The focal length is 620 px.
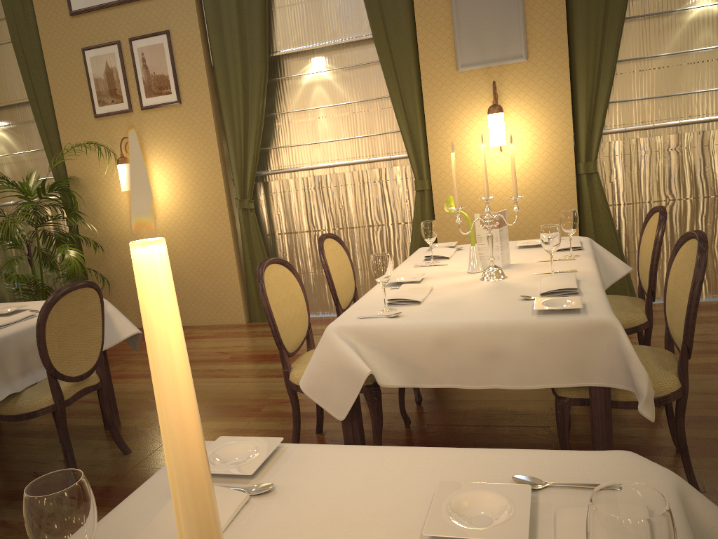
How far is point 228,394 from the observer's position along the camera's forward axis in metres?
3.92

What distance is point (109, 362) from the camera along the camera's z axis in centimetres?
498

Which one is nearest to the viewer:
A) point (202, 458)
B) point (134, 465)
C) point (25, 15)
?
point (202, 458)

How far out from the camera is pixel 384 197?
5.28 metres

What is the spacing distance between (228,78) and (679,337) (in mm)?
4242

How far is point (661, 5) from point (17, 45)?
18.2 feet

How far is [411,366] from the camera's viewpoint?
2263 millimetres

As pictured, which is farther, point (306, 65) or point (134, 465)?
point (306, 65)

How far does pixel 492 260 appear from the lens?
2784 mm

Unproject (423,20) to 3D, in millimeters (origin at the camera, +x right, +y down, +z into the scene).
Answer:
(486, -1890, 4714)

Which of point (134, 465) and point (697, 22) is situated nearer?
point (134, 465)

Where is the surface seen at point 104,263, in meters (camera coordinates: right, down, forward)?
(-2.47, -0.06, 6.04)

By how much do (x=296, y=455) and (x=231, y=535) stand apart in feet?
0.93

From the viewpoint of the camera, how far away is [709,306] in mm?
4525

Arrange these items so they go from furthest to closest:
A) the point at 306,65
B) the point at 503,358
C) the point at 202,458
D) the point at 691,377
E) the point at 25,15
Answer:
the point at 25,15 > the point at 306,65 > the point at 691,377 > the point at 503,358 > the point at 202,458

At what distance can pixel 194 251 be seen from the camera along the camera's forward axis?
5.71 m

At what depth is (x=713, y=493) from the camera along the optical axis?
2282 mm

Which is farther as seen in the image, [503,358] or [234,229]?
[234,229]

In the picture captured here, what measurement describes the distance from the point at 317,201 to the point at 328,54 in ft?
4.06

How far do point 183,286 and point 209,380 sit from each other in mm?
1796

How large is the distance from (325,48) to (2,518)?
160 inches

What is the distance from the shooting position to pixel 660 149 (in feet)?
15.1

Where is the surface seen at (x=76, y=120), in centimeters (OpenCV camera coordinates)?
(-264, -139, 580)
